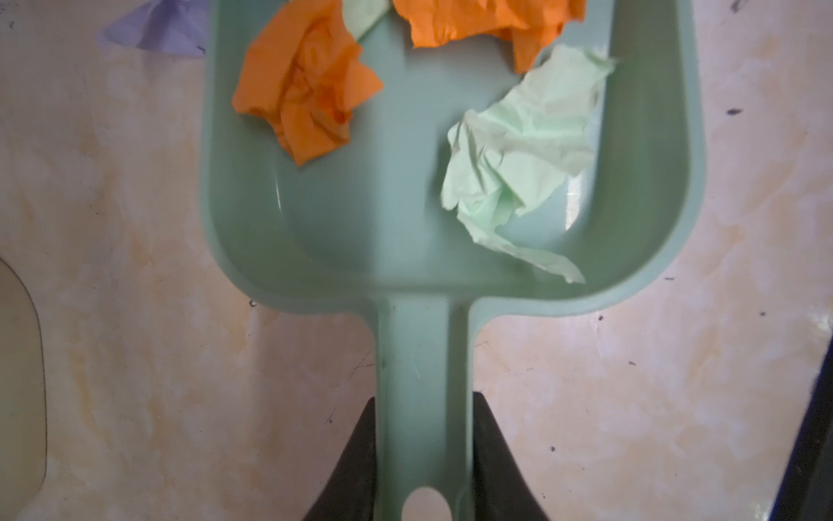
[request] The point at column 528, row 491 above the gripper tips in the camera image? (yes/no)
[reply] no
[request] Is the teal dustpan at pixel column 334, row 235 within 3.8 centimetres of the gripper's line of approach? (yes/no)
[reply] no
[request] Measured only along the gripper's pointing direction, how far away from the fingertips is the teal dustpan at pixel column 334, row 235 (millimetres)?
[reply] 44 millimetres
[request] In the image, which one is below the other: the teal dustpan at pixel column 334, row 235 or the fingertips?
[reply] the fingertips
